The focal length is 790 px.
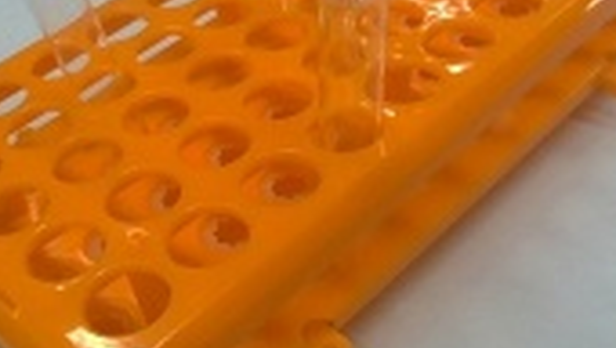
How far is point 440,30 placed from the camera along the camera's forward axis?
0.221 m

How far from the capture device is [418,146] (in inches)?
7.38

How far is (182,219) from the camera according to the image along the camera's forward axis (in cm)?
17.3

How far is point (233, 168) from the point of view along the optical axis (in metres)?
0.184

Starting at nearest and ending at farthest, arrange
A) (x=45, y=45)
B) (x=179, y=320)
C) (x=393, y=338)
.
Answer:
(x=179, y=320), (x=393, y=338), (x=45, y=45)

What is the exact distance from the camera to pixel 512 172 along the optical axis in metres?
0.247

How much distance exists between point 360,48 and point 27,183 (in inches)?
3.34

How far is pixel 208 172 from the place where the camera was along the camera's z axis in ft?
0.604

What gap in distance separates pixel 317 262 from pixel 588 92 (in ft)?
0.400

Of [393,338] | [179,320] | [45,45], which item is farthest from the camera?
[45,45]

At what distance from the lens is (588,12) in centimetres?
22.5

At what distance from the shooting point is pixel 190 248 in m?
0.170

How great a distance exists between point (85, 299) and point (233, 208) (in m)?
0.038

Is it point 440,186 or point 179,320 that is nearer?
point 179,320

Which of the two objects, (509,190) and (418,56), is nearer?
(418,56)

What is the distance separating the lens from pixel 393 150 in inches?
7.21

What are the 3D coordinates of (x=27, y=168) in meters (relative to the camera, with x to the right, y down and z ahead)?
(-0.070, -0.001, 0.190)

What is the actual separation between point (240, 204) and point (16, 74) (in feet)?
0.306

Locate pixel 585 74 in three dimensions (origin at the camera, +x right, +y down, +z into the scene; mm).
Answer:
(81, -29, 247)

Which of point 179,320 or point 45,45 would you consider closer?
point 179,320

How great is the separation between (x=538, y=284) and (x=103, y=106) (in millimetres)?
125

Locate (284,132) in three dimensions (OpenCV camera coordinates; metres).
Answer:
(-0.006, -0.010, 0.192)

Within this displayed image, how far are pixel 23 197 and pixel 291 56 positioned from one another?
3.17 inches
